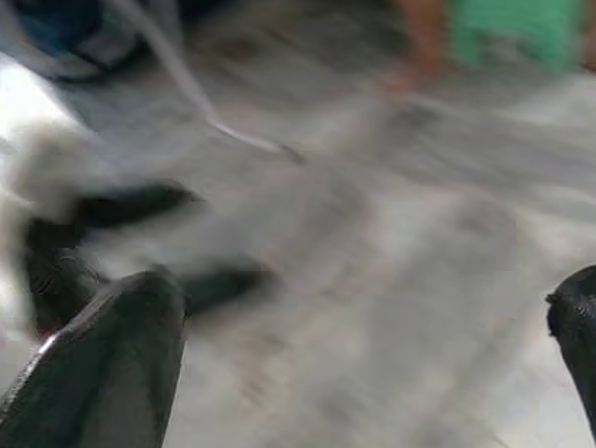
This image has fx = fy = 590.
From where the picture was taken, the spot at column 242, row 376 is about 107.9cm away.
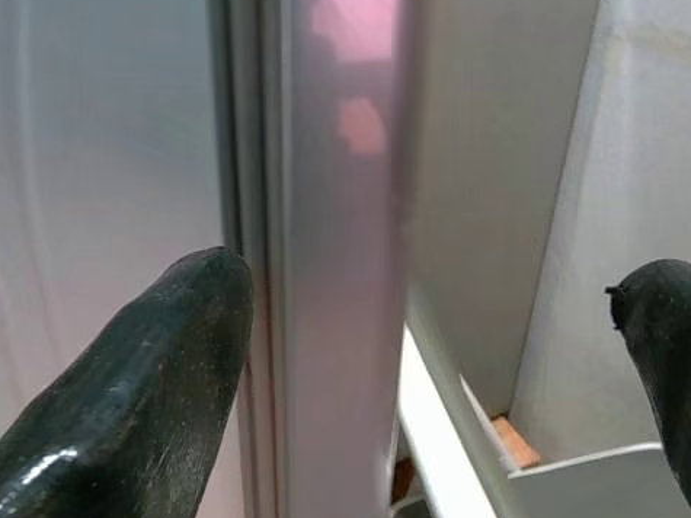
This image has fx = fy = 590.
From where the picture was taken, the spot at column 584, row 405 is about 85.3cm away.
